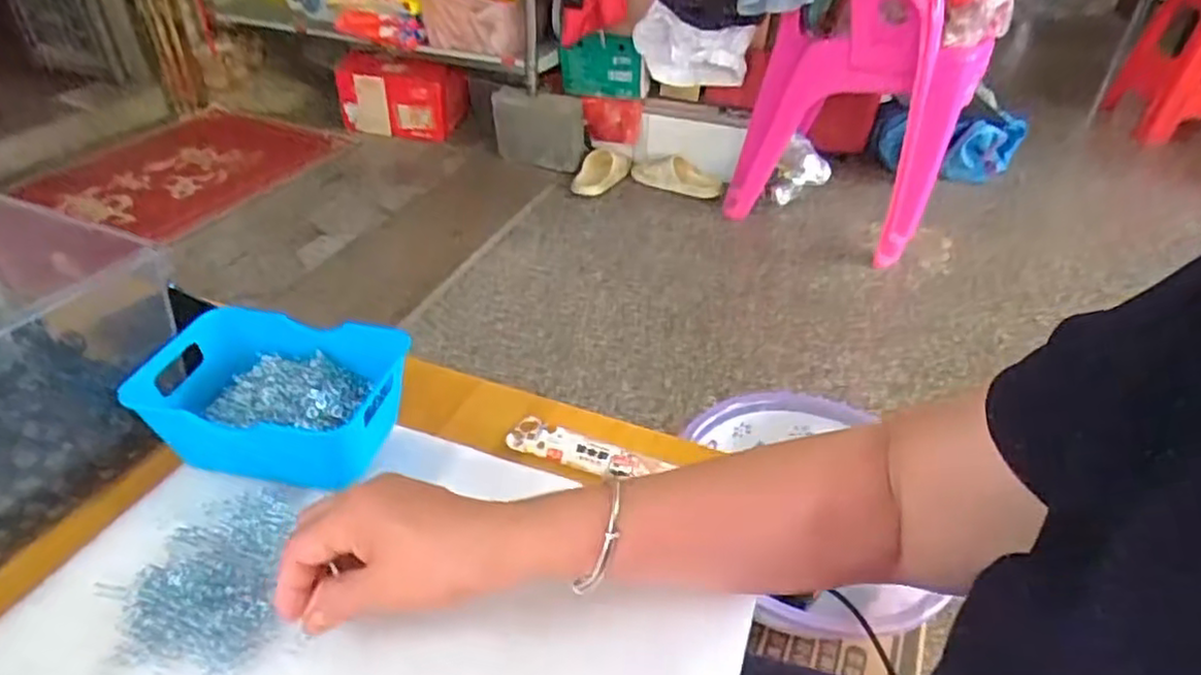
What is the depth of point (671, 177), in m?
1.80
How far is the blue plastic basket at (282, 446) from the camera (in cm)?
46.4
